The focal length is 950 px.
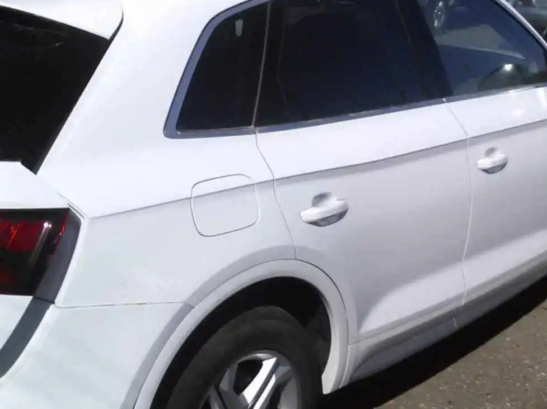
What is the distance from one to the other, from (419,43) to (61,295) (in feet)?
6.54

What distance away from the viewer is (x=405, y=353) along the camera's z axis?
12.2ft

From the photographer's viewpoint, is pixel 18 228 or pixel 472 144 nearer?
pixel 18 228

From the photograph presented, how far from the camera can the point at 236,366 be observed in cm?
292

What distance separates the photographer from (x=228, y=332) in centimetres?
283

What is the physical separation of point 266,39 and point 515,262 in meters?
1.75

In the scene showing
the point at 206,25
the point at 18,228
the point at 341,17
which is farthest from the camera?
the point at 341,17

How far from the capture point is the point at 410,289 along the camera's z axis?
3586 millimetres

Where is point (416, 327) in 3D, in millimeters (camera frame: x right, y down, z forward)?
(540, 472, 3664)

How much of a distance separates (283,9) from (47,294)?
4.46ft

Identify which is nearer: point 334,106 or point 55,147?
point 55,147

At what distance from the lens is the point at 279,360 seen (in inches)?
121

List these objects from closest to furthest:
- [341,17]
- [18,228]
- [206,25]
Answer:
[18,228]
[206,25]
[341,17]

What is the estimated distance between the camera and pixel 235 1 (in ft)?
9.83

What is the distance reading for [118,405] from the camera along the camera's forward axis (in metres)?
2.49

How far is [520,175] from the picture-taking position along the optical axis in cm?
413

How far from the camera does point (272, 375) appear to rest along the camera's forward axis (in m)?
3.05

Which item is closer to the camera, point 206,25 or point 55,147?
point 55,147

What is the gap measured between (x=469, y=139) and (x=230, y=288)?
4.78 feet

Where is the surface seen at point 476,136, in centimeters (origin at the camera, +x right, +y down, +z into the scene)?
(79, -26, 383)

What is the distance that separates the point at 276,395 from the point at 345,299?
0.40 metres

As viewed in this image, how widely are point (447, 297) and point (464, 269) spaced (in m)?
0.17

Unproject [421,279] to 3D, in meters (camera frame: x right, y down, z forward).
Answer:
(0.55, 0.29, 3.63)
